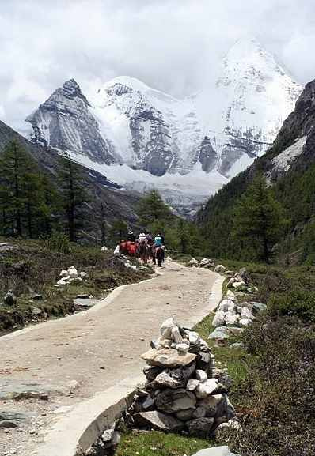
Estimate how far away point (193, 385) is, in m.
7.707
